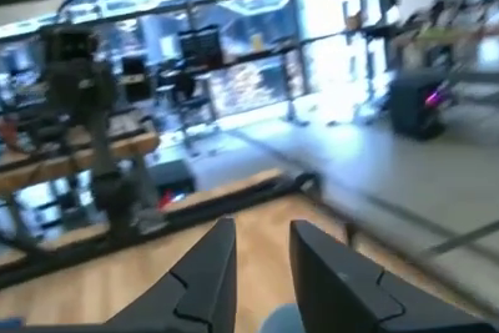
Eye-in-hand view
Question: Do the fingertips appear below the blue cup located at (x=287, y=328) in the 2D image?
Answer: no

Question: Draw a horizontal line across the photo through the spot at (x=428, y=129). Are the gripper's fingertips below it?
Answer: yes

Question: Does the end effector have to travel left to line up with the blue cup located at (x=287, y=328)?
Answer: no

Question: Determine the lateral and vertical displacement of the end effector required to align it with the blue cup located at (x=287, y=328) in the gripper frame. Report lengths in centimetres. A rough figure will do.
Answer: right: 3 centimetres / down: 17 centimetres

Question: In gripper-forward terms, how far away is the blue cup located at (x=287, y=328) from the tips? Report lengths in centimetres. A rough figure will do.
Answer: 15 centimetres

